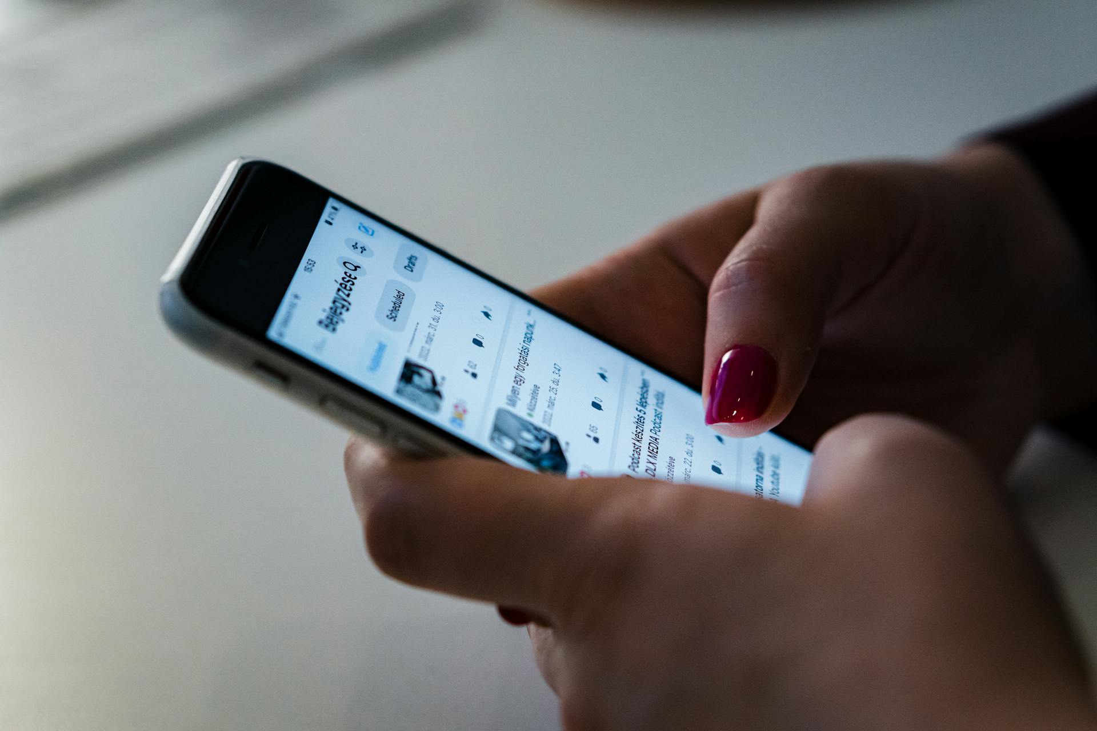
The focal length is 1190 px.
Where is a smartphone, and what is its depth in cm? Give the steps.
Location: (437, 346)
Edges: (187, 245), (801, 495)
Size in pixels = √((801 - 187)² + (495 - 245)²) = 663 px
Actual size ≈ 11.3 cm
Distance from the camera = focal length · actual size / size in pixels = 1190 · 11.3 / 663 = 20.3 cm
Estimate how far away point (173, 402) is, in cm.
26.8
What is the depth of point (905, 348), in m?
0.27
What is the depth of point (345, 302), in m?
0.20
